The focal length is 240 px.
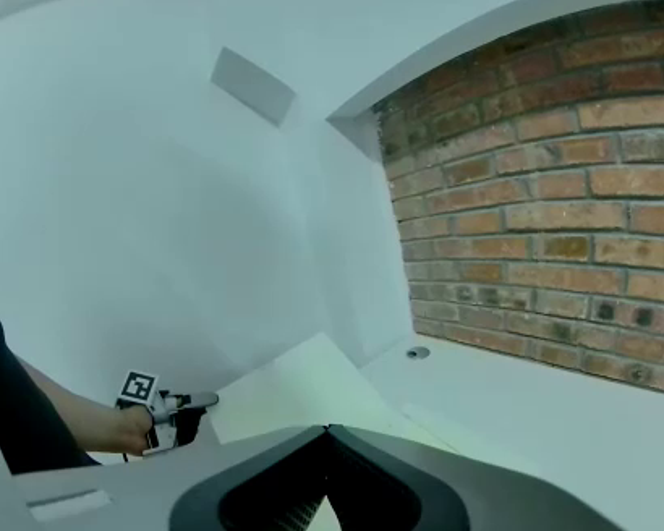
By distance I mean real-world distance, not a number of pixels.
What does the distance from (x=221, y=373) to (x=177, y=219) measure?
16.97 inches

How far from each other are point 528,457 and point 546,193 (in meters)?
0.476

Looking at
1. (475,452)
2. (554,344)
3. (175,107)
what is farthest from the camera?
(175,107)

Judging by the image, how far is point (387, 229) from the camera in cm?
71.6

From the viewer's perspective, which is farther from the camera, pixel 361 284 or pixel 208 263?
pixel 361 284

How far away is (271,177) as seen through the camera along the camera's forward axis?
2.271 ft

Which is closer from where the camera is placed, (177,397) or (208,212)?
(177,397)

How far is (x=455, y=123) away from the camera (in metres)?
0.501

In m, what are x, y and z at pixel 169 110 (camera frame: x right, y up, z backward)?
(-0.422, 0.428, -0.548)

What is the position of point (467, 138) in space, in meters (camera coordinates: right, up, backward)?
(0.294, 0.291, -0.491)

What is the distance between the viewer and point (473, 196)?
0.516 m

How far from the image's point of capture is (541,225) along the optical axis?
409 millimetres

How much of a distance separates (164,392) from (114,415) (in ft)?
0.331

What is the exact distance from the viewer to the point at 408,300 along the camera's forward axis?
75.4 cm

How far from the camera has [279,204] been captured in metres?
0.704

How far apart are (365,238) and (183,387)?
25.70 inches

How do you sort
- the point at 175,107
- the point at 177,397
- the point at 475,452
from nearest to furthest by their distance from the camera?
the point at 475,452
the point at 177,397
the point at 175,107

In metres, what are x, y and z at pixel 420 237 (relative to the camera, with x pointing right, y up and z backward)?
(0.243, 0.083, -0.664)

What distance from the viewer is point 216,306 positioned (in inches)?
24.05

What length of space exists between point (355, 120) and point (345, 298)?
499 millimetres

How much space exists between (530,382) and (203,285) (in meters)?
0.816

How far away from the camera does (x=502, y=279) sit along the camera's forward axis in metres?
0.497

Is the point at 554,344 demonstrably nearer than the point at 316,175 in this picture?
Yes
